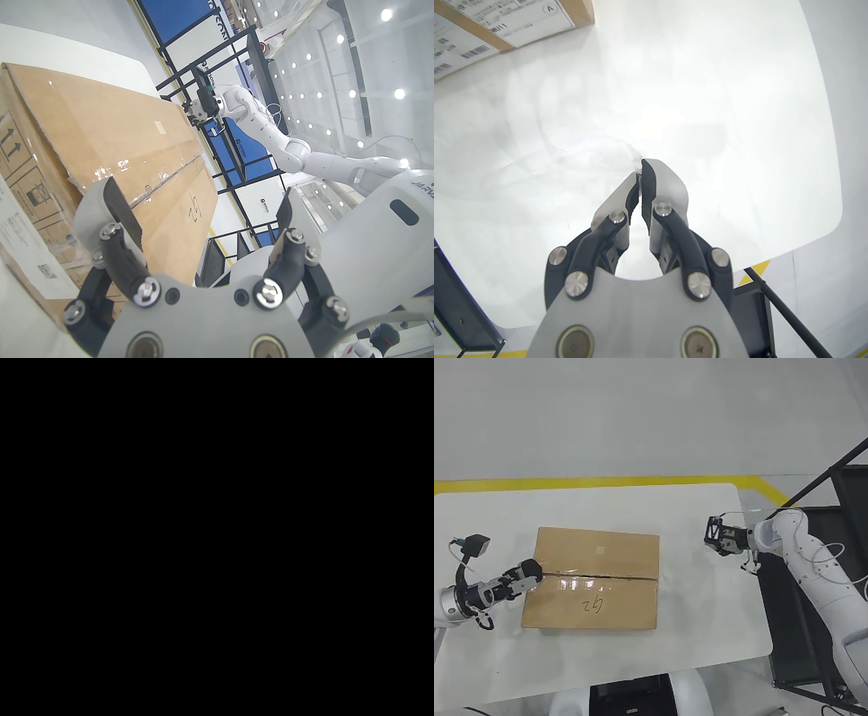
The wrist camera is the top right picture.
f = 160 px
When point (583, 22) and point (477, 129) are compared by distance to the camera, the closer is point (583, 22).
A straight line from point (623, 99) to point (654, 27) would be 3 inches long.
Looking through the camera, point (623, 99) is about 7 inches away.
Point (775, 181) is at a depth of 8 inches.
In camera coordinates, point (625, 146) has a depth of 7 inches.
Seen from the camera, point (654, 27) lies at a depth of 6 inches.
